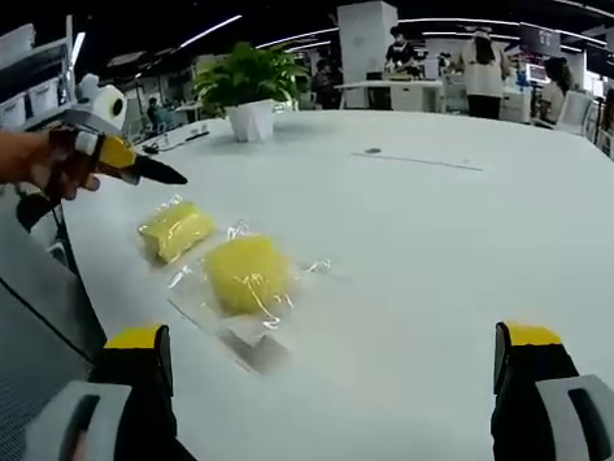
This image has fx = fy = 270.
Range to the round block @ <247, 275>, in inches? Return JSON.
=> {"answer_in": 9.2}
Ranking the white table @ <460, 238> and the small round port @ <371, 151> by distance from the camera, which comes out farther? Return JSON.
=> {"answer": "small round port"}
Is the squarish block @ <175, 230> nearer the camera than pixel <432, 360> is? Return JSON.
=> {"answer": false}
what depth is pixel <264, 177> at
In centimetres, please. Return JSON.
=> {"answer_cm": 54.4}
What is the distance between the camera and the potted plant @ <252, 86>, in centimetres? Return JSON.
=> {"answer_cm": 73.0}
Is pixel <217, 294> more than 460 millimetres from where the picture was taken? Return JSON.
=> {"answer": false}
